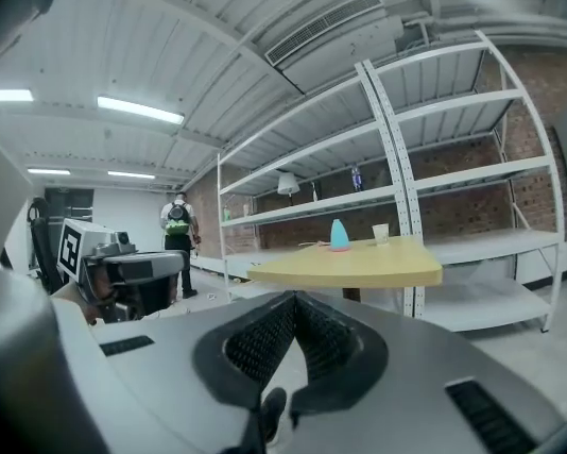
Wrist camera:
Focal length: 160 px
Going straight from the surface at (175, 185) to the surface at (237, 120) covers 12 ft.
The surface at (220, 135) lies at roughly 9 ft from the camera.
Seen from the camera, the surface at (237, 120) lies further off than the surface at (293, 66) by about 4 ft.
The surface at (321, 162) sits 4 ft from the camera.
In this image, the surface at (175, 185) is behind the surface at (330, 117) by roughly 11 ft.
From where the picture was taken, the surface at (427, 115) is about 2 ft away.
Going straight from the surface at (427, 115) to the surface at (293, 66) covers 5 ft.
